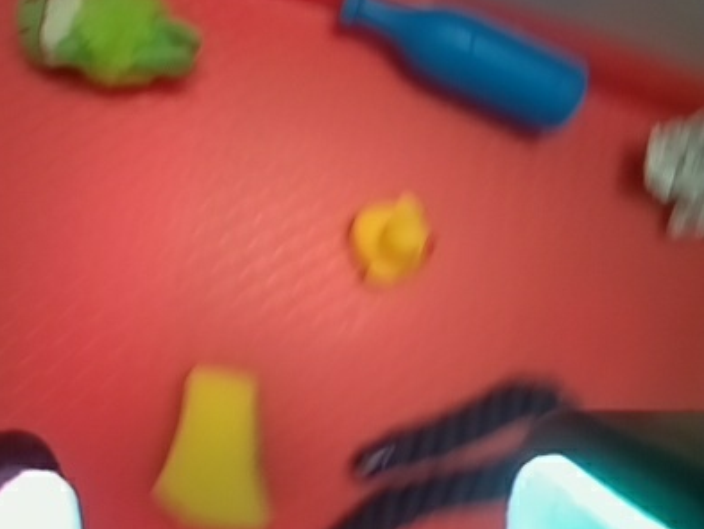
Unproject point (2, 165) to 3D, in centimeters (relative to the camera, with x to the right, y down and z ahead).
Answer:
(-14.7, -4.2, 23.2)

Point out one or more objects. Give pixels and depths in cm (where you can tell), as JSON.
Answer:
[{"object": "green animal", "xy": [104, 27], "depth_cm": 22.0}, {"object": "blue bottle", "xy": [466, 58], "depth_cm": 26.0}, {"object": "rubber duck", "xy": [391, 237], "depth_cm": 24.8}, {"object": "yellow sponge", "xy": [214, 447], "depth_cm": 21.6}, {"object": "dark blue rope", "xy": [420, 492]}]

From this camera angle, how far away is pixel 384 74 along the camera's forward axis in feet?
0.901

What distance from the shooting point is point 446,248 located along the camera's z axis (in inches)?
10.77

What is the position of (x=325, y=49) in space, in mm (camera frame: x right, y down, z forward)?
(-12, -99, 270)

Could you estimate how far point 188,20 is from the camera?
257 millimetres

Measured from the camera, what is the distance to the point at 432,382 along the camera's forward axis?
0.873 ft

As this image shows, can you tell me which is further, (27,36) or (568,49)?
(568,49)

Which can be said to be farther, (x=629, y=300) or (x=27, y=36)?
(x=629, y=300)

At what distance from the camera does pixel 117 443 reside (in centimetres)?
23.3

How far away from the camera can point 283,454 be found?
24.8 cm

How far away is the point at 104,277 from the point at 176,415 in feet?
0.214

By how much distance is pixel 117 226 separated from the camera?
241 mm

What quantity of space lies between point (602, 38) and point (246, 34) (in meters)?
0.168

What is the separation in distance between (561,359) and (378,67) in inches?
6.23

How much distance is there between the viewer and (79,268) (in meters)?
0.236

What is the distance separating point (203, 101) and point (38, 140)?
0.073m
